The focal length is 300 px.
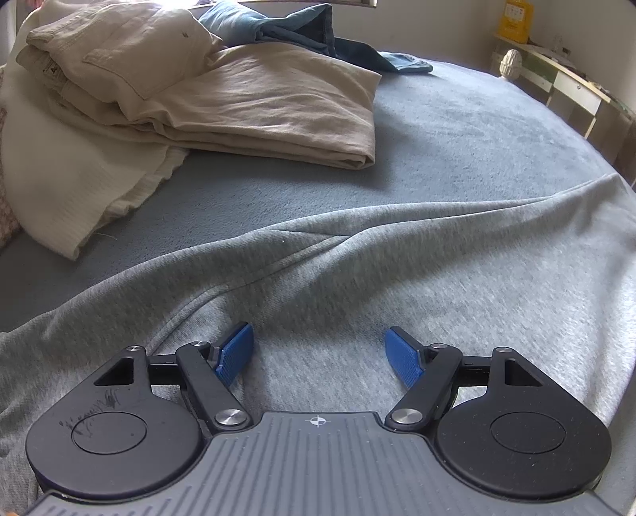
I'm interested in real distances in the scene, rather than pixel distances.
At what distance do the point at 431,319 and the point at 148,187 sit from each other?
259 mm

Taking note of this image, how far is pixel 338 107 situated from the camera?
0.280m

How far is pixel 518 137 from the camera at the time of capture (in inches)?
16.18

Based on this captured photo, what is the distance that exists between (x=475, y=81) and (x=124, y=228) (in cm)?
85.0

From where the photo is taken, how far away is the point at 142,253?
0.197 m

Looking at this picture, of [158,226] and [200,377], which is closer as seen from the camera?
[200,377]

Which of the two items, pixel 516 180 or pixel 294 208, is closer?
pixel 294 208

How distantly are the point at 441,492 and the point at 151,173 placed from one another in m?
0.307

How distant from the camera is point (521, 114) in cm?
51.3

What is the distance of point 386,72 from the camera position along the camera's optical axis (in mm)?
528

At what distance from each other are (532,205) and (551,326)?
0.130 m

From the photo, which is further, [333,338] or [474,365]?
[333,338]

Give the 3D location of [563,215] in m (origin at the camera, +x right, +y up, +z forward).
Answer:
(0.269, 0.052, 0.249)

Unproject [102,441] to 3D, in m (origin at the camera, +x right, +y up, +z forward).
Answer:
(-0.048, -0.040, 0.044)

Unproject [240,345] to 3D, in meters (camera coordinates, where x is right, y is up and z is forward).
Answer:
(-0.036, -0.037, 0.127)

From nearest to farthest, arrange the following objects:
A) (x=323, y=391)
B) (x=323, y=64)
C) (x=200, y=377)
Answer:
1. (x=200, y=377)
2. (x=323, y=391)
3. (x=323, y=64)

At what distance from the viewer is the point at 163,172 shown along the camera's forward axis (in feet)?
0.832

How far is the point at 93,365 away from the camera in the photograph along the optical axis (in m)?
0.133

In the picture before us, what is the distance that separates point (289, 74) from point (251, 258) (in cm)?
23.6

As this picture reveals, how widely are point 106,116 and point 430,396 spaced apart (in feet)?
1.176

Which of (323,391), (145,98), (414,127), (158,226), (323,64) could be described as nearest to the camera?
(323,391)

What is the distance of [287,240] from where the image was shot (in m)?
0.171

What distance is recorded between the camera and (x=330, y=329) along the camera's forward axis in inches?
6.35
